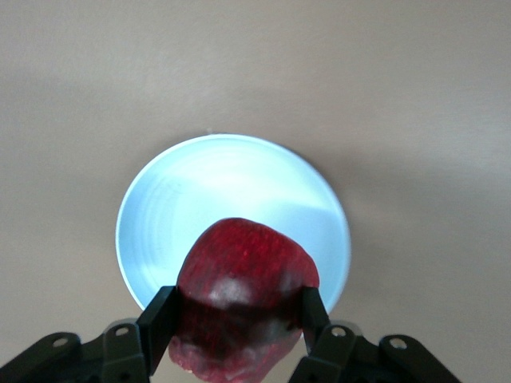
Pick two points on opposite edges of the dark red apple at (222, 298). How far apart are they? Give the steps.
Actual size: about 5.9 cm
Edges: (177, 282), (299, 326)
Size in the image = sqrt((299 - 177)^2 + (326 - 282)^2) = 130 px
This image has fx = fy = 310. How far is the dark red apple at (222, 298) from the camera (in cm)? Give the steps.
Depth = focal length * actual size / size in the image = 310 * 5.9 / 130 = 14.1 cm
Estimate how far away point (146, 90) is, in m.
0.265
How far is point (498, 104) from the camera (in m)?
0.248
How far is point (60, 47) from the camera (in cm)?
26.3
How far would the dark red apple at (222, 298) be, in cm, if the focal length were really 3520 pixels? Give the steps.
Depth = focal length * actual size / size in the image = 3520 * 5.9 / 130 = 159.8 cm
